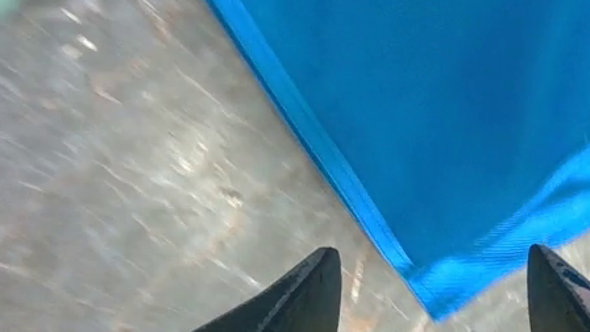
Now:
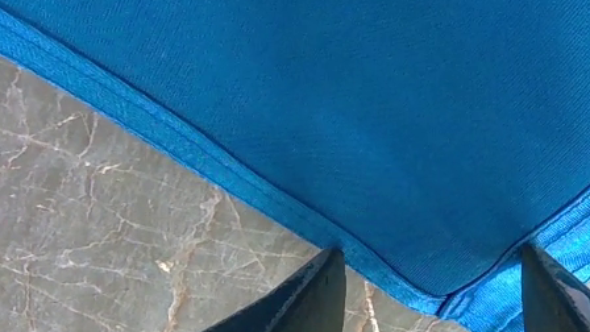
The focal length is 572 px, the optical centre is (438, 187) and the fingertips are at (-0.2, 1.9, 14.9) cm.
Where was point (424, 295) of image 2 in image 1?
[408, 259]
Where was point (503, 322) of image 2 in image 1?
[443, 298]
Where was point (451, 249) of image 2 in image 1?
[428, 233]
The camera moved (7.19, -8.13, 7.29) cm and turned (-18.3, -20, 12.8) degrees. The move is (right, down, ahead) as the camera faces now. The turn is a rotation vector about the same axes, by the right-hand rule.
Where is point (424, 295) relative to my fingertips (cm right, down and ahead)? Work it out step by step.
Same point in image 1: (408, 259)
Lens distortion: small
Without the rotation = (408, 259) rotated by (18.3, 20, -12.8) degrees = (610, 55)
Disparity in y = 55 - 295 = -240 px
Pixels from centre = 55 - 187 = -132 px
Depth = (focal length * move down - pixels from centre * move ahead) / disparity = (572 * (-8.13) - (-132) * 7.29) / (-240) = (-4650.36 - (-962.28)) / (-240) = -3688.08 / (-240) = 15.4 cm
Right of the camera = (x - centre x) * depth / focal length = (424 - 438) * 15.4 / 572 = -0.4 cm
Down from the camera = (y - centre y) * depth / focal length = (295 - 187) * 15.4 / 572 = 2.9 cm
From the fingertips = (right, down, depth) - fingertips = (-0.4, 2.9, 15.4) - (-0.2, 1.9, 14.9) = (-0.2, 1.0, 0.5) cm
Between the fingers? maybe
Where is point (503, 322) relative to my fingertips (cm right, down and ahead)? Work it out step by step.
Same point in image 1: (443, 298)
Lens distortion: small
Without the rotation = (443, 298) rotated by (18.3, 20, -12.8) degrees = (656, 87)
Disparity in y = 87 - 322 = -235 px
Pixels from centre = 87 - 187 = -100 px
Depth = (focal length * move down - pixels from centre * move ahead) / disparity = (572 * (-8.13) - (-100) * 7.29) / (-235) = (-4650.36 - (-729)) / (-235) = -3921.36 / (-235) = 16.7 cm
Right of the camera = (x - centre x) * depth / focal length = (503 - 438) * 16.7 / 572 = 1.9 cm
Down from the camera = (y - centre y) * depth / focal length = (322 - 187) * 16.7 / 572 = 3.9 cm
From the fingertips = (right, down, depth) - fingertips = (1.9, 3.9, 16.7) - (-0.2, 1.9, 14.9) = (2.1, 2.0, 1.8) cm
Between the fingers? no
